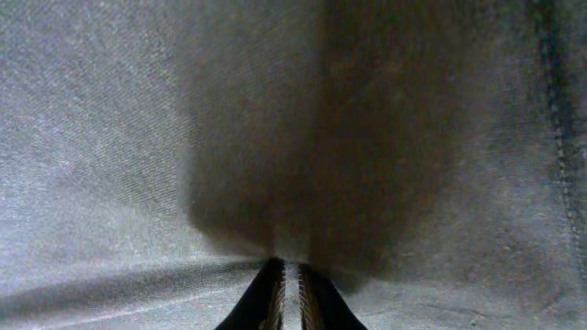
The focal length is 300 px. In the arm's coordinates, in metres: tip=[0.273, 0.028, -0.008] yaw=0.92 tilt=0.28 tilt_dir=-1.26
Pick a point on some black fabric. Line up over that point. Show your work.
Black fabric: pixel (138, 137)
Going straight down, the gripper lands at: (291, 266)
Error right in the picture ≈ -0.041 m
Error up in the picture ≈ 0.044 m
Picture right, in the arm's axes = (cos(yaw), sin(yaw)) = (cos(0.92), sin(0.92)) = (0.606, 0.796)
Picture up, in the arm's axes = (-sin(yaw), cos(yaw)) = (-0.796, 0.606)
Move = error right * picture right + error up * picture up = -0.041 * (0.606, 0.796) + 0.044 * (-0.796, 0.606) = (-0.060, -0.006) m
Goal = tip + move = (0.273, 0.028) + (-0.060, -0.006) = (0.213, 0.022) m
Length of the move = sqrt((-0.060)^2 + (-0.006)^2) = 0.060 m
Lined up before the move (within 0.02 m)? 0.060 >= 0.02, so no
